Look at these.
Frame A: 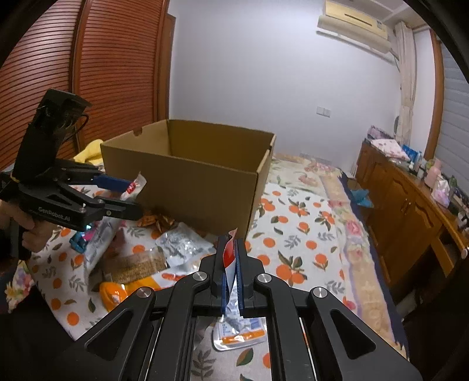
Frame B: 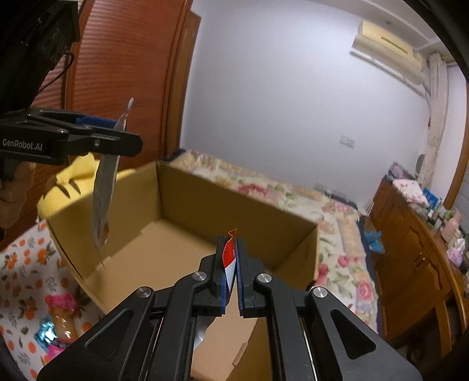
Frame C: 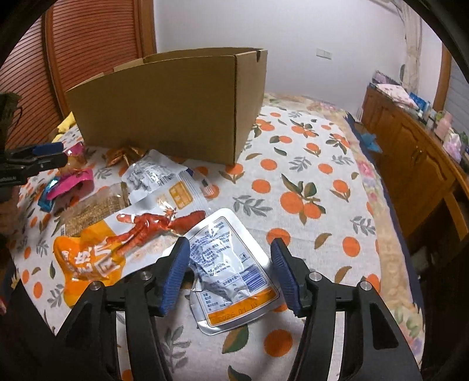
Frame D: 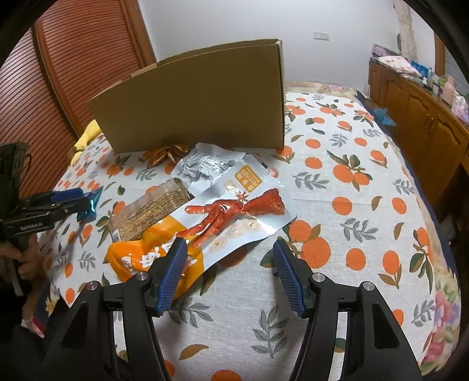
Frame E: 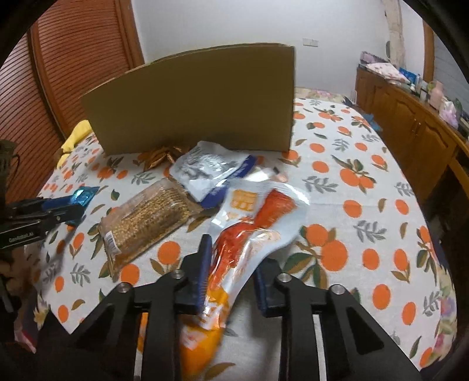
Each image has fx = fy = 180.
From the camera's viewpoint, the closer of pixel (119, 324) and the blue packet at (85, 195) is pixel (119, 324).
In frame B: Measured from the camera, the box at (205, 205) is 12.3in away.
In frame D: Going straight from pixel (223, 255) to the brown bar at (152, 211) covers 3.0in.
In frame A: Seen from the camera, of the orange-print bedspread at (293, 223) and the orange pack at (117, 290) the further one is the orange-print bedspread.
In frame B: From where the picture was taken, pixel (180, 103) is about 74.7in away.
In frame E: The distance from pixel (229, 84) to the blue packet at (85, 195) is 9.0in.
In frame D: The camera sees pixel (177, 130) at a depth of 8.7in.
